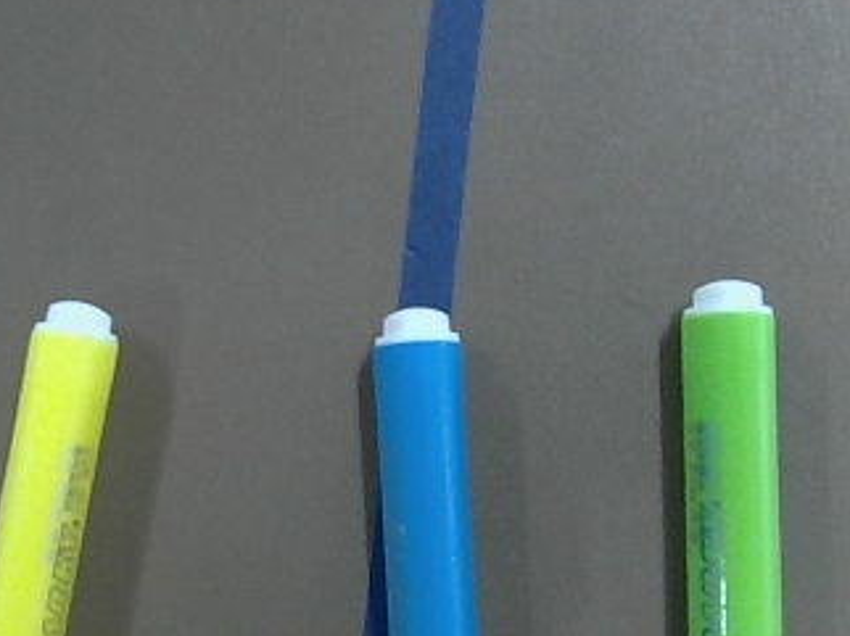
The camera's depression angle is 83°.
